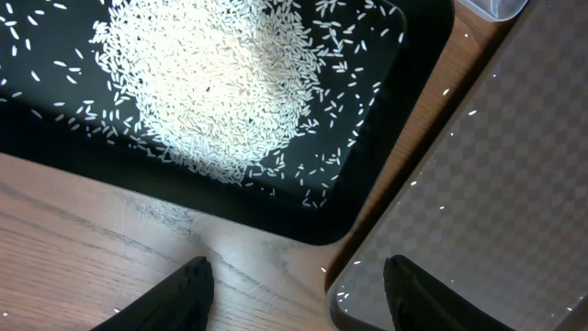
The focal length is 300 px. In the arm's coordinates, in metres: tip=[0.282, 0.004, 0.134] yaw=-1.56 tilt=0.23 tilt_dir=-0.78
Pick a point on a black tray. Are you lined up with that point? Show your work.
Black tray: pixel (41, 141)
Where the gripper would land: (265, 155)
Gap right in the image ≈ -0.148 m
Gap up in the image ≈ 0.019 m
Image right, in the arm's axes = (cos(yaw), sin(yaw)) = (cos(-1.56), sin(-1.56)) = (0.011, -1.000)
Image up, in the arm's axes = (-sin(yaw), cos(yaw)) = (1.000, 0.011)
Move = gap right × image right + gap up × image up = -0.148 × (0.011, -1.000) + 0.019 × (1.000, 0.011) = (0.017, 0.148) m
Target = tip + move = (0.282, 0.004) + (0.017, 0.148) = (0.299, 0.152) m
Length of the move = √(0.017² + 0.148²) = 0.149 m
Lined up (within 0.02 m)? 0.149 ≥ 0.02, so no
